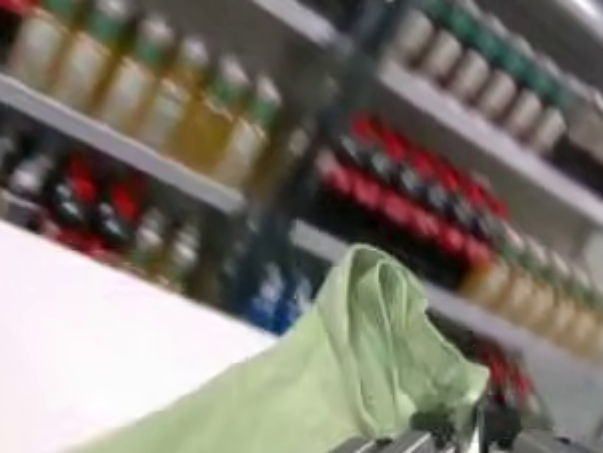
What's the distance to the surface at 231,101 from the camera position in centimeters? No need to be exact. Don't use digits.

one hundred twenty-seven centimetres

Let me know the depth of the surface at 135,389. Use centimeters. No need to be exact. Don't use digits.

forty-four centimetres

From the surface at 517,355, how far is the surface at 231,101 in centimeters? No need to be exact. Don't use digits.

one hundred three centimetres

